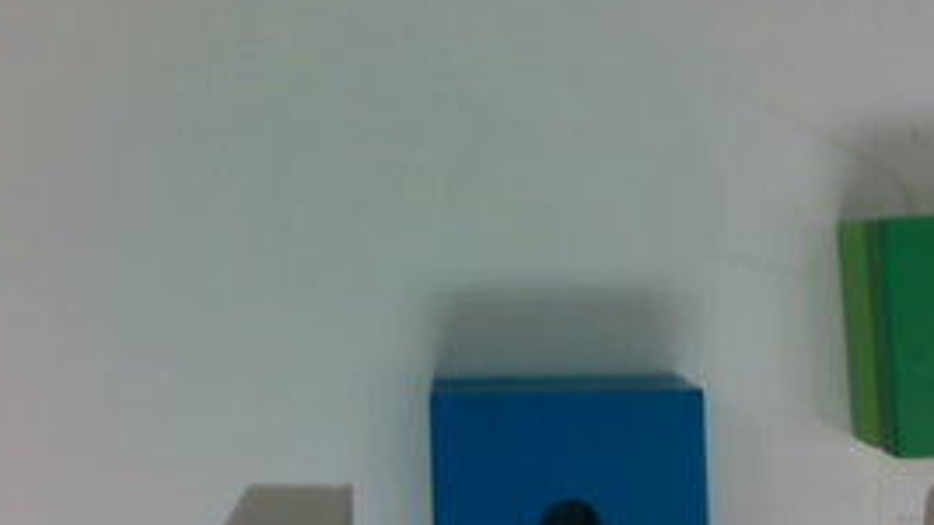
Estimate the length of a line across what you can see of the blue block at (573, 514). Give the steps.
Real span ≈ 6.7 cm
Opposite edges: (437, 517), (706, 512)
Span in pixels = √((706 − 437)² + (517 − 512)²) = 269 px
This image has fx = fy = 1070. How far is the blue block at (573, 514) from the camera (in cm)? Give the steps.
Depth = focal length × real span ÷ span in pixels = 1070 × 6.7 ÷ 269 = 26.7 cm
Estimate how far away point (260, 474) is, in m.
0.301
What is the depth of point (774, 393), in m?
0.296
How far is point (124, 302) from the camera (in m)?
0.302
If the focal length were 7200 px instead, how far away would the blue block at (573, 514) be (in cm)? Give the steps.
Depth = focal length × real span ÷ span in pixels = 7200 × 6.7 ÷ 269 = 179.3 cm
